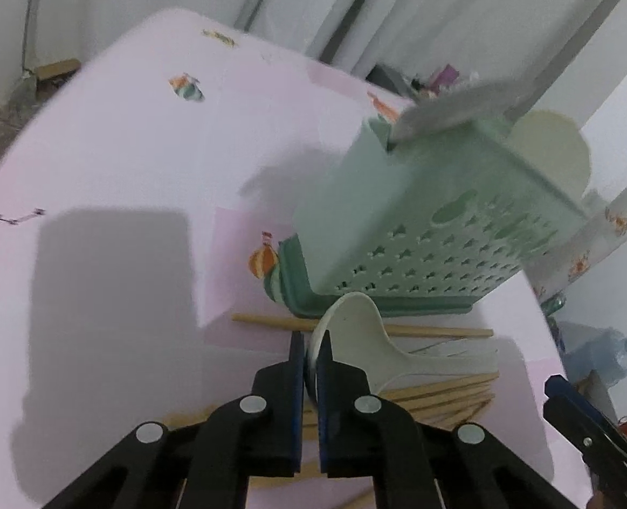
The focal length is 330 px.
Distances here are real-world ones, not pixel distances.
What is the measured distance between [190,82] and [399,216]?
10.96 inches

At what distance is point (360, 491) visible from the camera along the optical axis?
139 mm

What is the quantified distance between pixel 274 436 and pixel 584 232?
1.79 m

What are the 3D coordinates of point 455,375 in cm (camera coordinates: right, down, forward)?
(10.7, 9.0, 22.0)

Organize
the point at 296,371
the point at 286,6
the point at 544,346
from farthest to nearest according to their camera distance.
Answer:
the point at 286,6
the point at 544,346
the point at 296,371

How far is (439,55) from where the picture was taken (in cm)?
109.7

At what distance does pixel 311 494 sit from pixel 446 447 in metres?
0.10

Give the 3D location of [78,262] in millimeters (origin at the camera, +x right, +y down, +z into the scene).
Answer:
(-122, 3, 141)

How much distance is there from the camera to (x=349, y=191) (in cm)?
14.7

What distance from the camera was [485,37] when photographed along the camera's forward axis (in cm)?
101.8

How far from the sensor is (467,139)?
9.4 centimetres

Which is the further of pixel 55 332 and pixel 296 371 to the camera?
pixel 55 332

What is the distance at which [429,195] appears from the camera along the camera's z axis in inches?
4.54

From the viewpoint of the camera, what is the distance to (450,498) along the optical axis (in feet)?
0.18

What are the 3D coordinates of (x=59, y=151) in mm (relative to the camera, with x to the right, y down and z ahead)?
(-173, -71, 169)

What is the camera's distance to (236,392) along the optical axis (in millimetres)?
146

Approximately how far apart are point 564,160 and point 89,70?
39.8cm

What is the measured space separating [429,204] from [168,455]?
0.387 feet

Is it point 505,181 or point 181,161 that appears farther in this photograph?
point 181,161

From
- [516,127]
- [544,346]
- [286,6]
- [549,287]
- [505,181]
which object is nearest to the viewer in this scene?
[505,181]

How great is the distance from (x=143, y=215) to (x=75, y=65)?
3.691 ft

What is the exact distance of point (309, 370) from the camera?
106mm

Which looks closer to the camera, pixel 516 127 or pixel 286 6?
pixel 516 127
